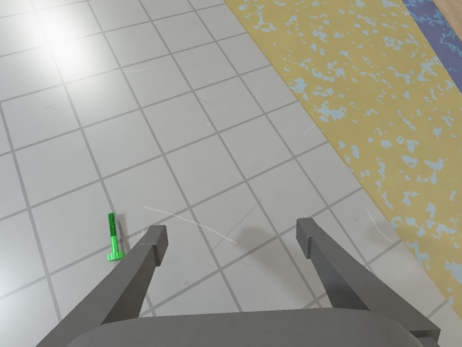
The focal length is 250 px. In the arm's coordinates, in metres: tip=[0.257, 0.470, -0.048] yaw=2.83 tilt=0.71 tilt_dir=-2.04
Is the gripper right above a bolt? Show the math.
Bolt: at (113, 240)
Where the gripper would land, going straight down: (223, 244)
Error right in the image: about -0.070 m
Error up in the image: about 0.004 m
Image right, in the arm's axes = (cos(yaw), sin(yaw)) = (cos(2.83), sin(2.83)) = (-0.952, 0.307)
Image up, in the arm's axes = (-sin(yaw), cos(yaw)) = (-0.307, -0.952)
Move = error right * image right + error up * image up = -0.070 * (-0.952, 0.307) + 0.004 * (-0.307, -0.952) = (0.065, -0.025) m
Target = tip + move = (0.257, 0.470) + (0.065, -0.025) = (0.322, 0.445) m
Distance to move = sqrt(0.065^2 + (-0.025)^2) = 0.070 m
Lined up (within 0.02 m)? 0.070 >= 0.02, so no
